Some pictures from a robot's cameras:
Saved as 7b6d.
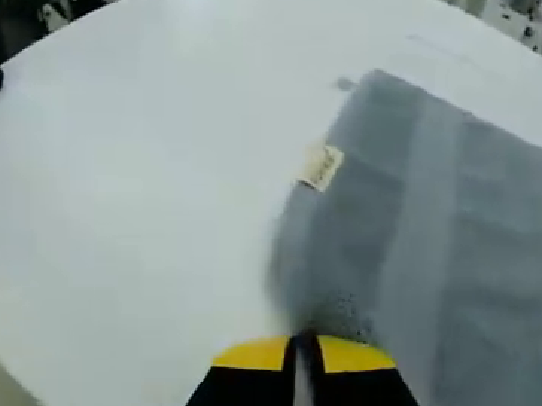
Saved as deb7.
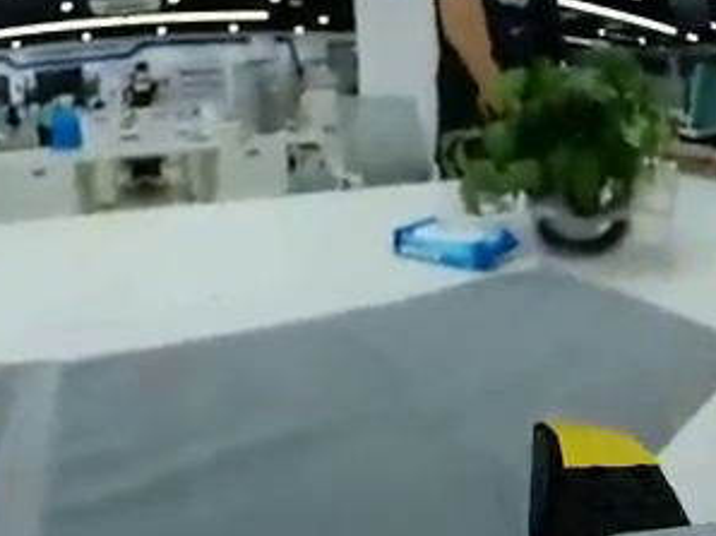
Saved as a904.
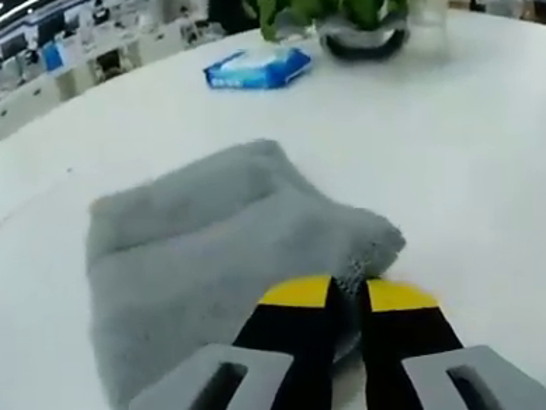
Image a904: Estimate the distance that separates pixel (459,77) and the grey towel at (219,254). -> Approximately 436 mm.
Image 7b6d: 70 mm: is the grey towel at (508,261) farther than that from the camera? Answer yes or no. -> yes
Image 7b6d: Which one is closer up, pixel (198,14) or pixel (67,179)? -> Pixel (67,179) is closer.
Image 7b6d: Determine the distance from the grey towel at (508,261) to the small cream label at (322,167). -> Estimated: 140 mm.
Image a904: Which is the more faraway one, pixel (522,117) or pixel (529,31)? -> Pixel (529,31) is the farther one.
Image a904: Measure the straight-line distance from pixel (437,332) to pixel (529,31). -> Estimated: 1230 mm.
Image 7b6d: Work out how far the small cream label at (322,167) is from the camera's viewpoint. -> It's about 200 mm away.
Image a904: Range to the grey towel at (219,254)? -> Maybe 151 mm.
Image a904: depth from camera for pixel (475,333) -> That's 120 mm.
